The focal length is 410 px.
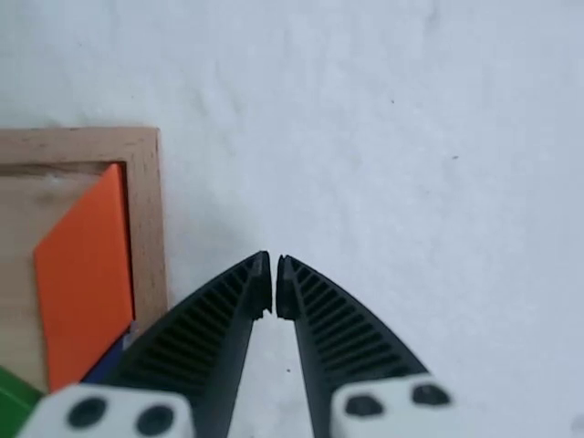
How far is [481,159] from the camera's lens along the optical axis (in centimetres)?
14.5

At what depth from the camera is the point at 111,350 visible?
120mm

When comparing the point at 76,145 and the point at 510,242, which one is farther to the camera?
the point at 510,242

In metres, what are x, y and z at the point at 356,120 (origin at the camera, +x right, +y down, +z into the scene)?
(0.018, -0.033, 0.137)

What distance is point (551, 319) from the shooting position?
0.156 meters

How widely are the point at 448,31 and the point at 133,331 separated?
5.50 inches

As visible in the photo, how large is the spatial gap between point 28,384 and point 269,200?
0.092 meters

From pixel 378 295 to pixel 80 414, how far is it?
0.098 meters

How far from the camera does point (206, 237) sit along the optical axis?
0.133 metres

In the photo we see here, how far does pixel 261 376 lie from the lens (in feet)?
0.457

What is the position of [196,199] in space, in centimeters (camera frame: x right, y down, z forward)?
(-3.4, -0.6, 13.1)

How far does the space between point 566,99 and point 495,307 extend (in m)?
0.080

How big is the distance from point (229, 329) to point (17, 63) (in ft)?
0.329

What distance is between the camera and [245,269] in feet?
0.378

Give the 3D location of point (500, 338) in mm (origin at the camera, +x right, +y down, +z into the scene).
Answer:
(73, 44, 153)

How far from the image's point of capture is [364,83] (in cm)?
13.7

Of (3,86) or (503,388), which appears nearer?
(3,86)

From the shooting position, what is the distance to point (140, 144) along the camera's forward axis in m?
0.119

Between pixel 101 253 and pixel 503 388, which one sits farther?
pixel 503 388

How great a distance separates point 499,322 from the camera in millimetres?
152

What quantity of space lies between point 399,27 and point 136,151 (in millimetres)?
93
